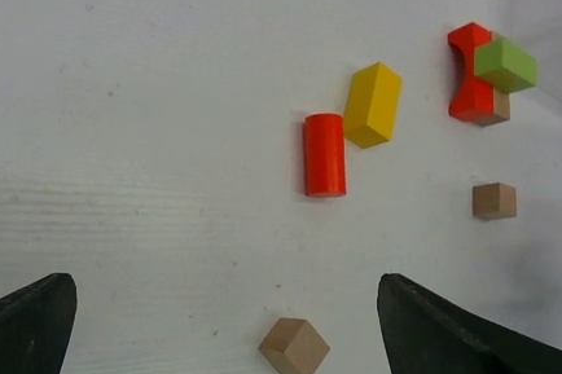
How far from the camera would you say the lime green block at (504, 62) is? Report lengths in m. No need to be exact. 0.40 meters
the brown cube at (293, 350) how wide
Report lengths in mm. 33 millimeters
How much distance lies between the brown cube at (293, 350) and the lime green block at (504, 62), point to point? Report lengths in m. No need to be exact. 0.29 meters
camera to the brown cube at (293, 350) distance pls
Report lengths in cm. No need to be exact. 28 centimeters
